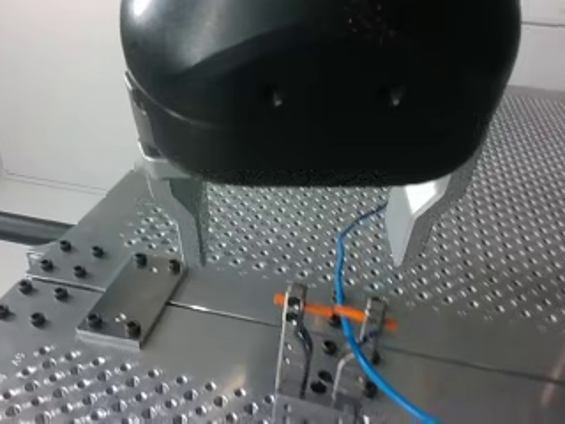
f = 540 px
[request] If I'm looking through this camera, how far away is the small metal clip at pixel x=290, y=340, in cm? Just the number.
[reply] 18.8
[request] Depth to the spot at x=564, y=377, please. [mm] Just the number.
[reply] 381
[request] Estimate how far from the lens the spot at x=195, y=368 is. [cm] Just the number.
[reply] 36.1
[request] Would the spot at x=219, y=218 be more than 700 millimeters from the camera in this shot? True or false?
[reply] false
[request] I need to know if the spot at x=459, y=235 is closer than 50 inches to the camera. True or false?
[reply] true
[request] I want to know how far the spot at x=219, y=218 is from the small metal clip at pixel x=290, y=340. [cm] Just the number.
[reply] 34.8
